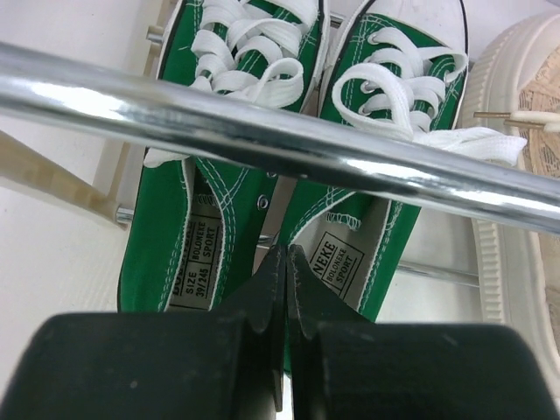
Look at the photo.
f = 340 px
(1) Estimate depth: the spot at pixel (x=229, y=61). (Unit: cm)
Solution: 15.1 centimeters
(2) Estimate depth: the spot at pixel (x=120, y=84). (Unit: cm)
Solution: 7.7 centimeters
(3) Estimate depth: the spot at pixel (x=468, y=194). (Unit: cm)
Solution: 8.9 centimeters
